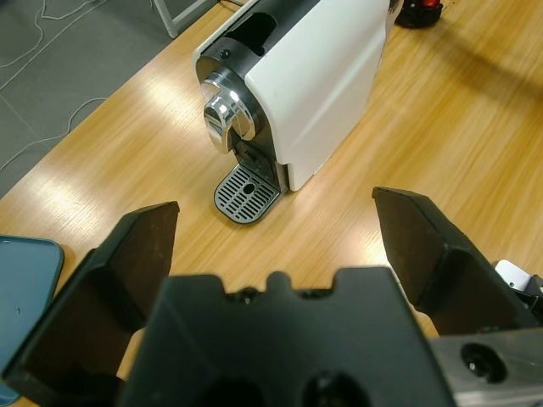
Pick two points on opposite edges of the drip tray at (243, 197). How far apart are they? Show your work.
Physical size ~ 8.4 cm
Edges: (223, 179), (265, 213)
Apparent size = sqrt((265 - 223)**2 + (213 - 179)**2) = 54 px
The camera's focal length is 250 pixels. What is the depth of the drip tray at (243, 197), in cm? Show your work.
Distance = focal length * physical size / apparent size = 250 * 8.4 / 54 = 38.9 cm
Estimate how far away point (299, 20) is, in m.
0.202
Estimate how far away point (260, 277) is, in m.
0.353
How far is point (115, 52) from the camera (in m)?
1.644
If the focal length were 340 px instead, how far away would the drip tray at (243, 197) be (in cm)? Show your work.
Distance = focal length * physical size / apparent size = 340 * 8.4 / 54 = 52.9 cm
